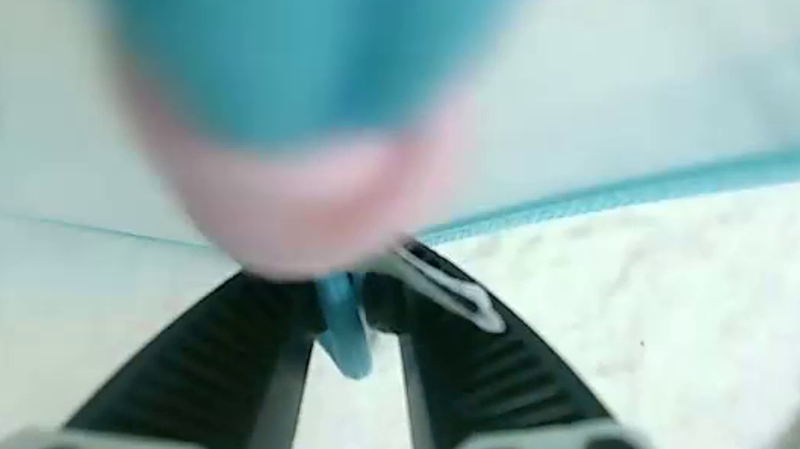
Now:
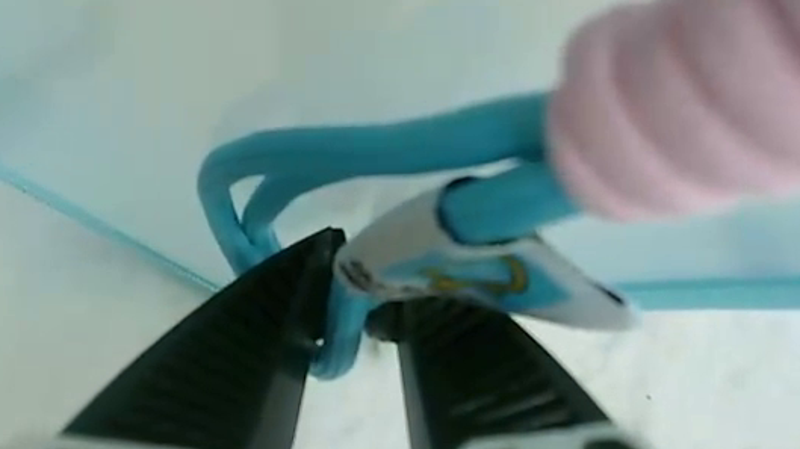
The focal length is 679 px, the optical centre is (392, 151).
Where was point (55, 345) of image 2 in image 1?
[93, 298]
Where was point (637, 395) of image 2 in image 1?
[629, 350]
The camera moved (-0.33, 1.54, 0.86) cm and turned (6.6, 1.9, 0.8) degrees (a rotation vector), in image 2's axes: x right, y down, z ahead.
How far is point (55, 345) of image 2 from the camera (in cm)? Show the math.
Match in image 1: (93, 298)
Lens distortion: small
Without the rotation = (93, 298) rotated by (-6.6, -1.9, -0.8) degrees = (58, 390)
Shift in y = 390 − 345 = 45 px
Pixels from centre = 390 − 151 = 239 px
Depth = (focal length × move down − pixels from centre × move ahead) ÷ shift = (679 × 1.54 − 239 × 0.86) ÷ 45 = (1045.66 − 205.54) ÷ 45 = 840.12 ÷ 45 = 18.7 cm
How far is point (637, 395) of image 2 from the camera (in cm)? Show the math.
Match in image 1: (629, 350)
Lens distortion: small
Without the rotation = (629, 350) rotated by (-6.6, -1.9, -0.8) degrees = (617, 432)
Shift in y = 432 − 395 = 37 px
Pixels from centre = 432 − 151 = 281 px
Depth = (focal length × move down − pixels from centre × move ahead) ÷ shift = (679 × 1.54 − 281 × 0.86) ÷ 37 = (1045.66 − 241.66) ÷ 37 = 804 ÷ 37 = 21.7 cm
